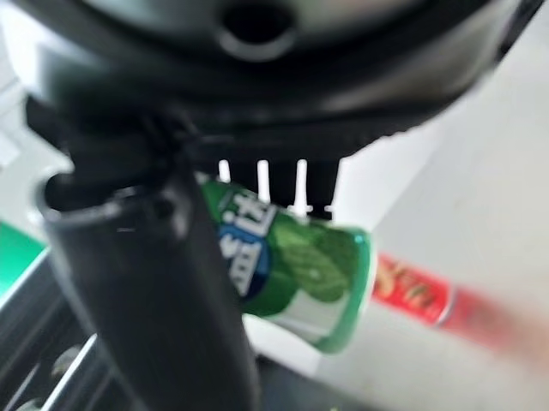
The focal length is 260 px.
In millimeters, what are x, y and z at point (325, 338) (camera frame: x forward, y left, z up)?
(87, -18, -42)

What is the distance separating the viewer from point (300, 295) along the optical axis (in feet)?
0.278

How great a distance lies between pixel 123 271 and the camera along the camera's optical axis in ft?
0.167

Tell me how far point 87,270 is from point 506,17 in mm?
94

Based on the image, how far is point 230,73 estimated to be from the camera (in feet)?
0.152

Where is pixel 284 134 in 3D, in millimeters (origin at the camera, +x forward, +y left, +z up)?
(63, -3, 19)

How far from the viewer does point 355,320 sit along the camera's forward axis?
8.5 centimetres

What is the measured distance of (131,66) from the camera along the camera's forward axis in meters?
0.043

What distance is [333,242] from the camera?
0.293ft

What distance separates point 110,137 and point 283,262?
58 mm

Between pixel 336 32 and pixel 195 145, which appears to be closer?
pixel 336 32

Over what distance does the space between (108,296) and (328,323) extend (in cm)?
6.4

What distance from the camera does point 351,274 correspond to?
0.275 ft

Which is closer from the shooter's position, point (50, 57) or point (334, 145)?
point (50, 57)

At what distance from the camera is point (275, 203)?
13.5 centimetres

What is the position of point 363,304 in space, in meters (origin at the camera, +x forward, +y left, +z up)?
(0.084, -0.029, -0.029)

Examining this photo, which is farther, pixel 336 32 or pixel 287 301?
pixel 287 301

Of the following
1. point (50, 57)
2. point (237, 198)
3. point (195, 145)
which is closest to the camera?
point (50, 57)

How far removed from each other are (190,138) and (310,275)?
0.055m

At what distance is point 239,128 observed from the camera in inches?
2.27

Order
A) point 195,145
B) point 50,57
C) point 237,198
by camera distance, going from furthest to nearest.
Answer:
point 237,198, point 195,145, point 50,57

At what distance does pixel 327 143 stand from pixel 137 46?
46 millimetres
